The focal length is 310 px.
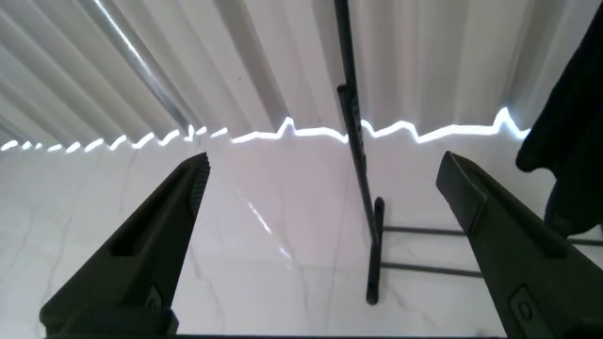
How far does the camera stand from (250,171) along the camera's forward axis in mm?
1455

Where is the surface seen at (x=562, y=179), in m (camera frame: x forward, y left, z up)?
(0.636, -0.549, -0.020)

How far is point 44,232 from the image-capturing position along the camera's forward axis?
5.066 ft

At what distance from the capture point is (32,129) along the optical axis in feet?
5.78

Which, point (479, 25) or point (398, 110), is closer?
point (479, 25)

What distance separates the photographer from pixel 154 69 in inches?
49.20

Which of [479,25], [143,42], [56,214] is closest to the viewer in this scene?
[479,25]

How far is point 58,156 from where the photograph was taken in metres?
1.82

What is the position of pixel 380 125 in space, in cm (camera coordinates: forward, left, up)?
(131.5, -34.3, 18.9)

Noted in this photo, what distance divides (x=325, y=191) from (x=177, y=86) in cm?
77.3

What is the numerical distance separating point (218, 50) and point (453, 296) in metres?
1.17

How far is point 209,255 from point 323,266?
1.564 feet

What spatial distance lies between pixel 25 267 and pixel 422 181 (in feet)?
6.10

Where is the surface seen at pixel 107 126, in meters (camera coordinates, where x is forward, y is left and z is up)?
(1.648, 1.035, 0.233)

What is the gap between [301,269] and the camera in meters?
1.16

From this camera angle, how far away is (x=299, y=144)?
4.758ft

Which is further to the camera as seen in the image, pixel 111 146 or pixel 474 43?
pixel 111 146

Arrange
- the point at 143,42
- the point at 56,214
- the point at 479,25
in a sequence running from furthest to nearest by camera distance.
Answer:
the point at 56,214 → the point at 143,42 → the point at 479,25

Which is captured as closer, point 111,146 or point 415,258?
point 415,258

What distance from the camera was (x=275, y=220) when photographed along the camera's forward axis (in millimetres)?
1298

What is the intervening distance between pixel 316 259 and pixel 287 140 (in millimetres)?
580

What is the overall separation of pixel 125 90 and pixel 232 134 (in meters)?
0.51

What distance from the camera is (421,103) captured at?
1141mm
